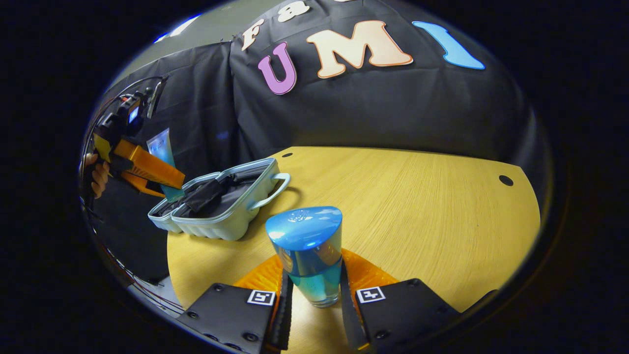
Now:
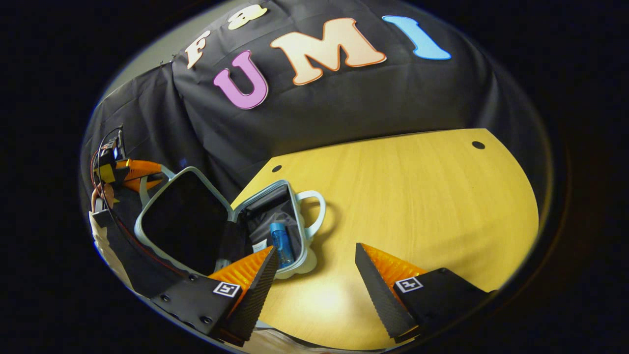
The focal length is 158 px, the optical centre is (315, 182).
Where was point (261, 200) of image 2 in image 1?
[250, 171]
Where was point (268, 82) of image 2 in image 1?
[297, 73]
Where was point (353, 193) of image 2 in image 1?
[326, 190]
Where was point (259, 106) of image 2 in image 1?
[288, 94]
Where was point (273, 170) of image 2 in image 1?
[283, 155]
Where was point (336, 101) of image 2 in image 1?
[356, 99]
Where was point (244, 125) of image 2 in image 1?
[274, 109]
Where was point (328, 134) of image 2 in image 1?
[342, 133]
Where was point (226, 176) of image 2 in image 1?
[248, 152]
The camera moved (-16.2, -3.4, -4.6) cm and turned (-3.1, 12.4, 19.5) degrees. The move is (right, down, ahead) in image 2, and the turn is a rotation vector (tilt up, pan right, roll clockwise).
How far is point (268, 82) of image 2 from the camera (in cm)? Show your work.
In image 1: (297, 73)
Lens distortion: too large to triangulate
Estimated depth ≈ 51.8 cm
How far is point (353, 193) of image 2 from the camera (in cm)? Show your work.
In image 1: (326, 190)
Lens distortion: small
With the camera's turn undone = (326, 190) rotated by (3.1, -12.4, -19.5) degrees = (293, 183)
Disparity in x = 293 - 353 = -60 px
Pixels from centre = 293 - 315 = -22 px
Depth = (focal length · move right - pixels from centre · move ahead) / disparity = (158 · (-16.2) - (-22) · (-4.6)) / (-60) = (-2559.6 - 101.2) / (-60) = -2660.8 / (-60) = 44.3 cm
